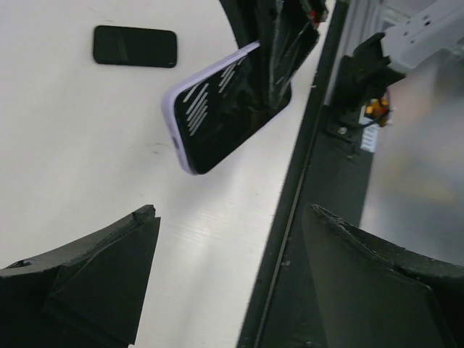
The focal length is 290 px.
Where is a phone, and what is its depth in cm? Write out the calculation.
Position in the image: (118, 45)
Opposite edges: (93, 44), (177, 49)
Apparent size = sqrt((177 - 93)^2 + (49 - 44)^2) = 84 px
Physical size: about 14.9 cm
Distance from the camera = focal length * physical size / apparent size = 290 * 14.9 / 84 = 51.4 cm
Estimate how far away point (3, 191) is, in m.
0.432
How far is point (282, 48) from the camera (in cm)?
25.2
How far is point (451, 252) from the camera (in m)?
0.550
